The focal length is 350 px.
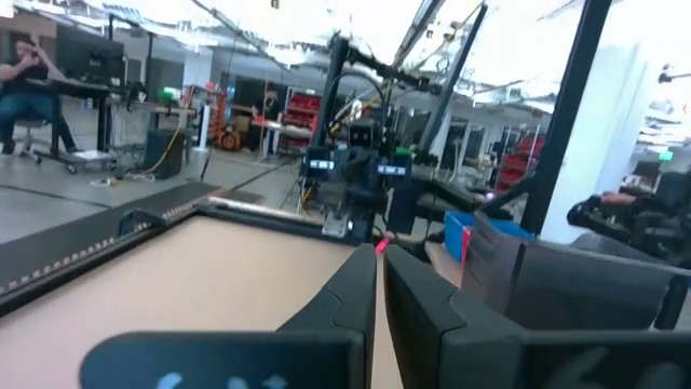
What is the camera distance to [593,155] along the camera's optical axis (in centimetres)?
297.6

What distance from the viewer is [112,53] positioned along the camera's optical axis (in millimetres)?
3360

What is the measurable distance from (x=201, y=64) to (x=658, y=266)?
4336 mm

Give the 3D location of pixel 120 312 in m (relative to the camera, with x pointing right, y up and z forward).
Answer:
(-0.215, -0.108, 0.326)

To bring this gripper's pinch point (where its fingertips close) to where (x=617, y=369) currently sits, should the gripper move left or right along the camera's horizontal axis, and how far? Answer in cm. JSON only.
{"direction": "right", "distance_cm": 1.8}

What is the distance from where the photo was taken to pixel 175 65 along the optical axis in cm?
380.6

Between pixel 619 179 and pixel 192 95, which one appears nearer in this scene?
pixel 619 179

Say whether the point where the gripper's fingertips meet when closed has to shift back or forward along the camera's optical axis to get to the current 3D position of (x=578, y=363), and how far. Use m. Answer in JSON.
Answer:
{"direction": "back", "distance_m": 0.074}

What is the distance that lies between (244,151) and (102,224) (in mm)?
3812

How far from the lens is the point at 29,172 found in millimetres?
2566

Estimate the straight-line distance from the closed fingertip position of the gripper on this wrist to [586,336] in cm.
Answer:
7.6

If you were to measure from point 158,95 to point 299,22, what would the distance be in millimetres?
1767

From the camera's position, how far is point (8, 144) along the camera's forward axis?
2.956 meters

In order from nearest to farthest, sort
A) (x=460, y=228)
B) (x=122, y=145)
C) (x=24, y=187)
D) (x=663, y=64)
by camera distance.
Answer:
(x=460, y=228), (x=24, y=187), (x=663, y=64), (x=122, y=145)

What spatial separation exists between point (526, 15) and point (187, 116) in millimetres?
3524

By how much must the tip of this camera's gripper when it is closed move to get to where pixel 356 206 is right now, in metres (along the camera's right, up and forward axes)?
(0.005, 0.003, 0.547)

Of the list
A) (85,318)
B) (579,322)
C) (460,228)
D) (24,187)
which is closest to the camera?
(85,318)

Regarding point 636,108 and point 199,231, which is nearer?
point 199,231

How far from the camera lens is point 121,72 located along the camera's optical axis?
3471mm

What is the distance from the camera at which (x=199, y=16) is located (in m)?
3.748

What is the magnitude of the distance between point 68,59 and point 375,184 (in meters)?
3.749

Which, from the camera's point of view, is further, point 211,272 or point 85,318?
point 211,272

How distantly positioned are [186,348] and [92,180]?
10.731 ft

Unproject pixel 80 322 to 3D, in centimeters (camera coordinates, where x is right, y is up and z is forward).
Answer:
(-23.7, -11.0, 30.5)

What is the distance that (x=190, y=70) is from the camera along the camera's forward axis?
3.906 m

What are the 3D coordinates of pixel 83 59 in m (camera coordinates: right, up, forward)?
(-2.441, 1.272, 3.184)

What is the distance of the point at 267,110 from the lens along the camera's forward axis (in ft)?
13.161
